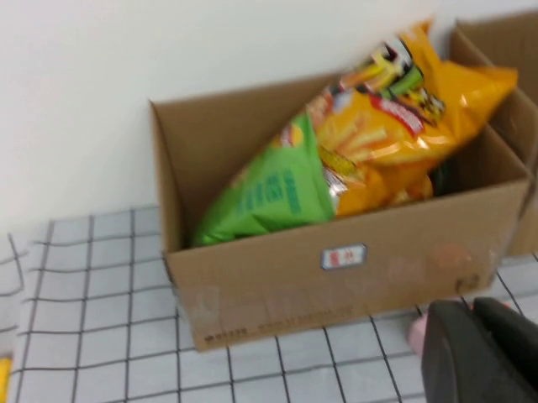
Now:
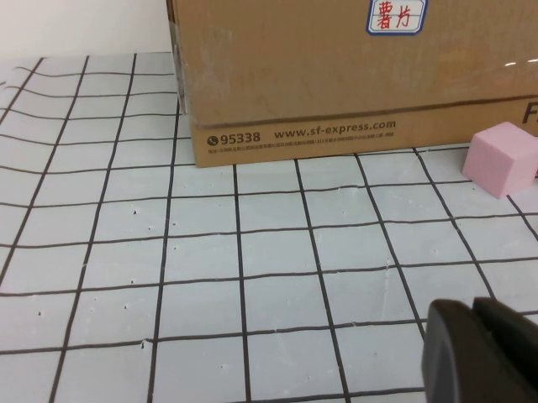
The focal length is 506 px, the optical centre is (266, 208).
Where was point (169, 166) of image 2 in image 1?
[175, 353]
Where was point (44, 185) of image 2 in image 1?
[79, 384]
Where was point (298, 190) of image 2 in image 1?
[281, 373]
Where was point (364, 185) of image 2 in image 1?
[332, 364]
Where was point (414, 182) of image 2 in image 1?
[371, 357]
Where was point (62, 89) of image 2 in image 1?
[76, 262]
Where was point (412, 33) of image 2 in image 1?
[357, 263]
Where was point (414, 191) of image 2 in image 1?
[371, 367]
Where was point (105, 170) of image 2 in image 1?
[125, 362]
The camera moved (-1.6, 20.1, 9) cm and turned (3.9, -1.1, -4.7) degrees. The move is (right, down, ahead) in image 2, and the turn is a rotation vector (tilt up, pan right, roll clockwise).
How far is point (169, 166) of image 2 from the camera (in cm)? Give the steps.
Match in image 1: (175, 353)
Lens distortion: small
Without the rotation = (175, 353) rotated by (-3.9, 1.1, 4.7) degrees = (170, 383)
Disparity in y = 383 - 166 = 217 px
Pixels from centre = 383 - 208 = 175 px
Depth = (focal length * move down - pixels from centre * move ahead) / disparity = (506 * 20.1 - 175 * 9) / 217 = (10170.6 - 1575) / 217 = 8595.6 / 217 = 39.6 cm
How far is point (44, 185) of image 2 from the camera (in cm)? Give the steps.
Match in image 1: (79, 384)
Lens distortion: small
Without the rotation = (79, 384) rotated by (-3.9, 1.1, 4.7) degrees = (70, 406)
Disparity in y = 406 - 185 = 221 px
Pixels from centre = 406 - 208 = 198 px
Depth = (focal length * move down - pixels from centre * move ahead) / disparity = (506 * 20.1 - 198 * 9) / 221 = (10170.6 - 1782) / 221 = 8388.6 / 221 = 38.0 cm
